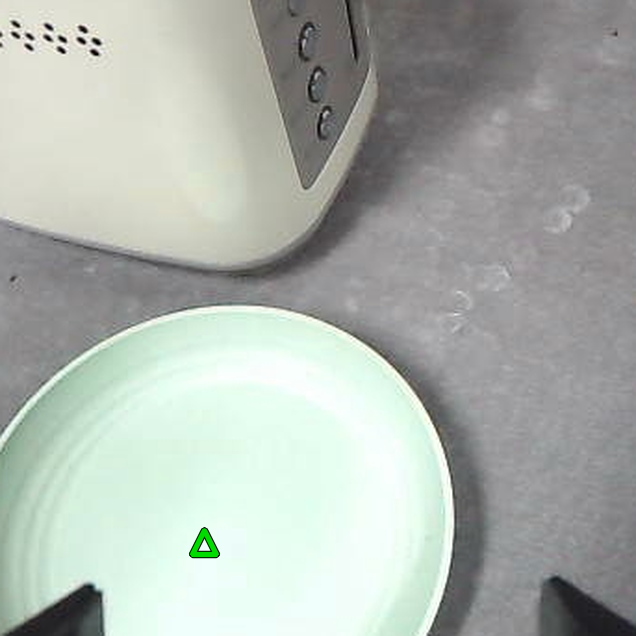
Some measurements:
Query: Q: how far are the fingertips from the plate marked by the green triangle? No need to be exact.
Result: Around 23 cm
